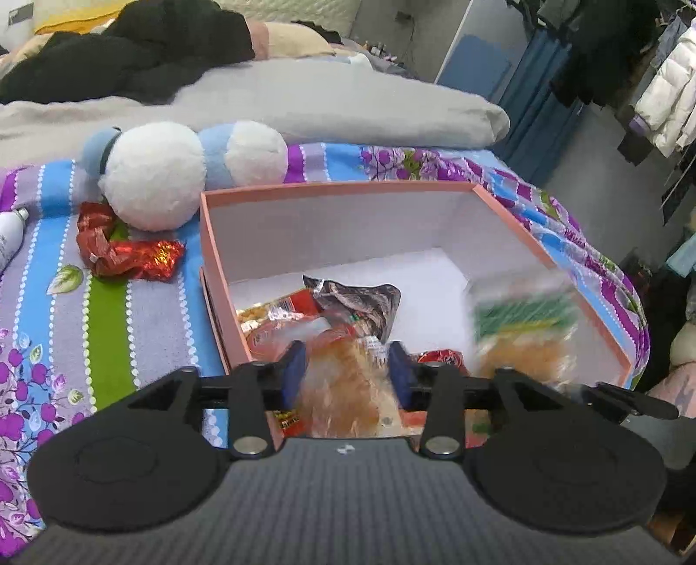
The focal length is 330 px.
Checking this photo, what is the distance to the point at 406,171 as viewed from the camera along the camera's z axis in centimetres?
55.3

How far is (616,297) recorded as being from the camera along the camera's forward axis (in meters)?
0.560

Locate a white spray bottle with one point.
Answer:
(10, 235)

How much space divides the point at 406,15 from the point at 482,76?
72.2 centimetres

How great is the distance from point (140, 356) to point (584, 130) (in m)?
2.546

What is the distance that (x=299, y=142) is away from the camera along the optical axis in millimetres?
499

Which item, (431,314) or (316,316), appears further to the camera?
(431,314)

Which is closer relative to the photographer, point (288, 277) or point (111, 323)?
point (111, 323)

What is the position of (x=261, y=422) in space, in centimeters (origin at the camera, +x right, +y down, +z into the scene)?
(-2.0, 3.5, 6.8)

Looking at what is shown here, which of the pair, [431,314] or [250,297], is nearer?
[250,297]

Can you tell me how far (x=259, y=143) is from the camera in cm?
34.4

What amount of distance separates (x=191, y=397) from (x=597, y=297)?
71.4 cm

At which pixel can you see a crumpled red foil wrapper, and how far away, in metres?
(126, 252), 0.296 metres

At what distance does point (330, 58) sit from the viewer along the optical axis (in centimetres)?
90.4

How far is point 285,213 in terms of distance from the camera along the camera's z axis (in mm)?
289

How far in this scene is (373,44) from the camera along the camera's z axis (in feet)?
5.571

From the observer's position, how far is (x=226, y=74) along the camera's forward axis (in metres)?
0.608

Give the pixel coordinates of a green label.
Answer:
(522,327)

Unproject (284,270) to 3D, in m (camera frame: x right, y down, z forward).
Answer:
(-0.069, -0.003, 0.348)

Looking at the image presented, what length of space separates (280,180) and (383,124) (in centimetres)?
32.4
